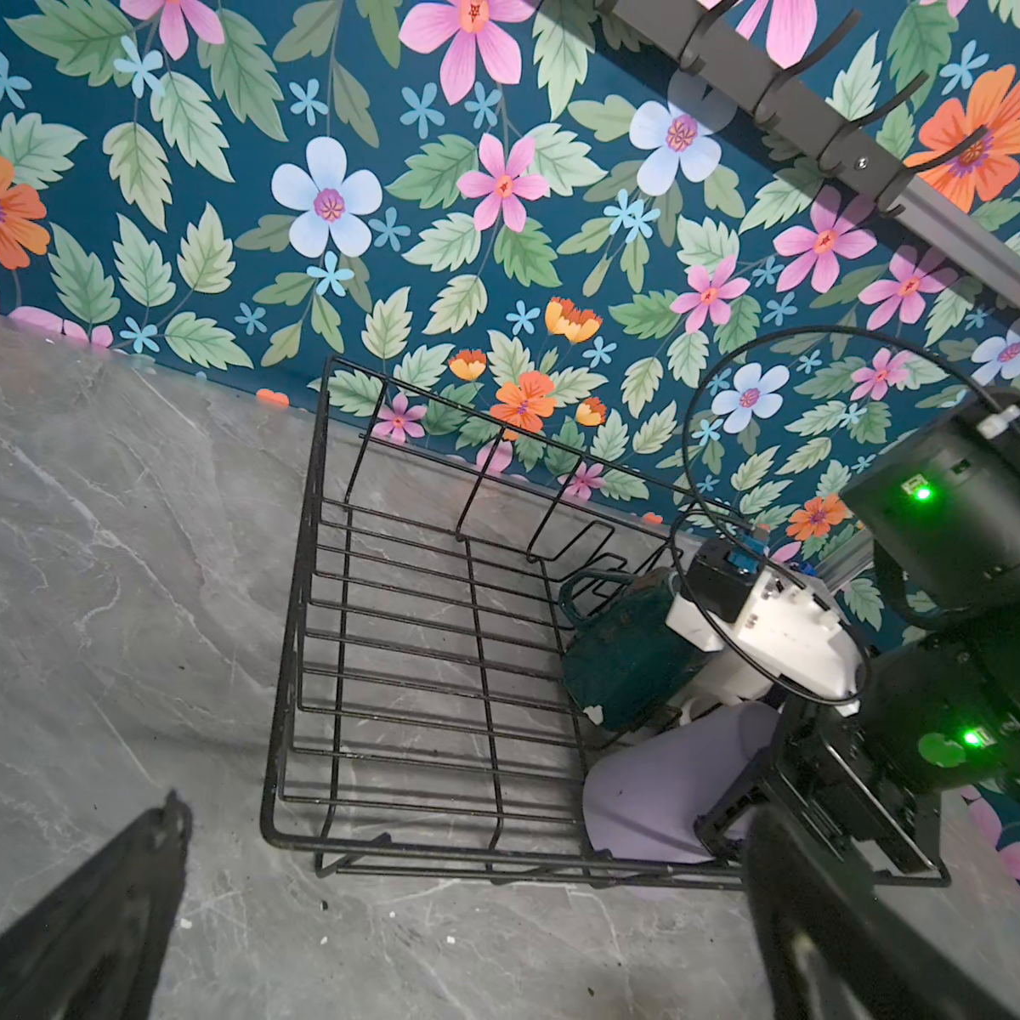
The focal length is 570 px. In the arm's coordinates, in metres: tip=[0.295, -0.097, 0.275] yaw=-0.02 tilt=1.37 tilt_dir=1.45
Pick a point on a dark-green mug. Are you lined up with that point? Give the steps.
Dark-green mug: pixel (619, 660)
Spot straight below the gripper: below the image
Gap right in the image ≈ 0.209 m
Gap up in the image ≈ 0.216 m
Image right, in the arm's axes = (cos(yaw), sin(yaw)) = (cos(-0.02), sin(-0.02)) = (1.000, -0.020)
Image up, in the arm's axes = (-sin(yaw), cos(yaw)) = (0.020, 1.000)
Move = gap right × image right + gap up × image up = 0.209 × (1.000, -0.020) + 0.216 × (0.020, 1.000) = (0.213, 0.212) m
Goal = tip + move = (0.295, -0.097) + (0.213, 0.212) = (0.508, 0.115) m
Length of the move = √(0.213² + 0.212²) = 0.301 m
Lined up (within 0.02 m)? 0.301 ≥ 0.02, so no
